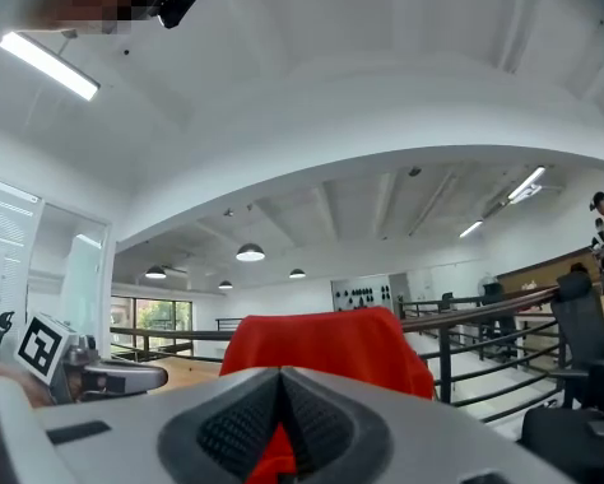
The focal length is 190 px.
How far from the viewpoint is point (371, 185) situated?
14.784ft

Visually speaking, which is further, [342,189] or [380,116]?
[342,189]

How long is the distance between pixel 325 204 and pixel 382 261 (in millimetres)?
2999

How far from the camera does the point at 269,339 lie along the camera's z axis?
1.007 ft

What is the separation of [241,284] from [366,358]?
284.84 inches

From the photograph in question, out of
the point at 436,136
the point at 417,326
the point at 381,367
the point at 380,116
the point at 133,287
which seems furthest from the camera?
the point at 133,287

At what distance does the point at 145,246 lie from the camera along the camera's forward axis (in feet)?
16.682

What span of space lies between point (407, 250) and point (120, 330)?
298.22 inches

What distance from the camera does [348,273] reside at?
253.56 inches

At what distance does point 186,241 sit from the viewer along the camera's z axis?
5.578 m

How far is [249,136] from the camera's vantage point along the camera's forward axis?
191.1cm

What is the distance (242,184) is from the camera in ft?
5.544

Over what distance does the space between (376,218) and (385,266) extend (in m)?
1.711

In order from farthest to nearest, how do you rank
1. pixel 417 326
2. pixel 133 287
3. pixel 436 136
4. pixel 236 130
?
pixel 133 287 → pixel 236 130 → pixel 436 136 → pixel 417 326

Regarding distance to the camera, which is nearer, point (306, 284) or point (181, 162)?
point (181, 162)

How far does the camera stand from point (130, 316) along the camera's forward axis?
4.686 m

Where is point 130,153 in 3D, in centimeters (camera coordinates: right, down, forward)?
(-275.7, -160.1, 238.9)

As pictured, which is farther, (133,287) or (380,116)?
(133,287)

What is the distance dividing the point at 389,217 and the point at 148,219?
597.2cm

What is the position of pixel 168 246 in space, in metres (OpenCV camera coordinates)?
(-4.498, 0.030, 5.634)

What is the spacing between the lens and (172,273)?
498.0 cm

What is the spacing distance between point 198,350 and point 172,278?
3171 millimetres

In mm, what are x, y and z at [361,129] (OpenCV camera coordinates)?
(520, -980, 1570)
